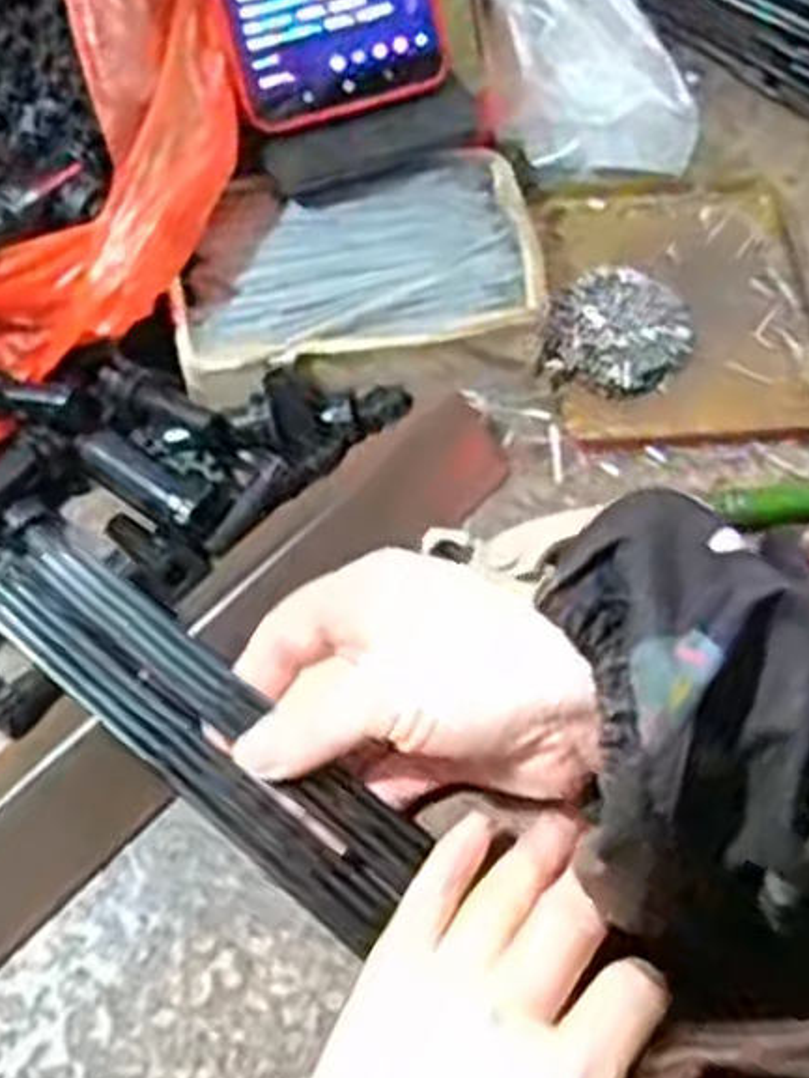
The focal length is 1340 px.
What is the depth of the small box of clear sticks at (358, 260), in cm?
47.8
